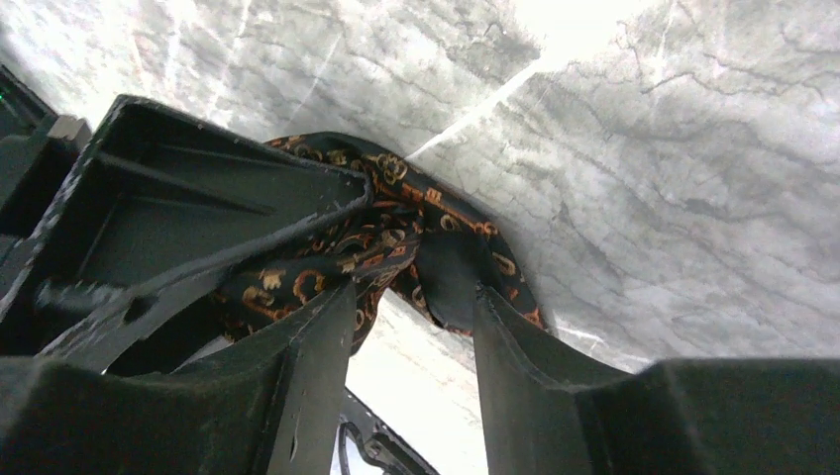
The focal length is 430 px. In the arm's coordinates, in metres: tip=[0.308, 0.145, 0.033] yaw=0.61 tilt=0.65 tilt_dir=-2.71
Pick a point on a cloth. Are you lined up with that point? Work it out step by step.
Cloth: at (368, 247)
Spot straight below the gripper: (438, 261)
Error right in the picture ≈ -0.016 m
Error up in the picture ≈ 0.014 m
Picture right, in the arm's axes = (cos(yaw), sin(yaw)) = (cos(0.61), sin(0.61)) = (0.820, 0.573)
Picture up, in the arm's axes = (-sin(yaw), cos(yaw)) = (-0.573, 0.820)
Move = error right × picture right + error up × picture up = -0.016 × (0.820, 0.573) + 0.014 × (-0.573, 0.820) = (-0.021, 0.002) m
Goal = tip + move = (0.308, 0.145) + (-0.021, 0.002) = (0.287, 0.147) m
Distance to move = √((-0.021)² + 0.002²) = 0.021 m
Lined up (within 0.02 m)? 0.021 ≥ 0.02, so no
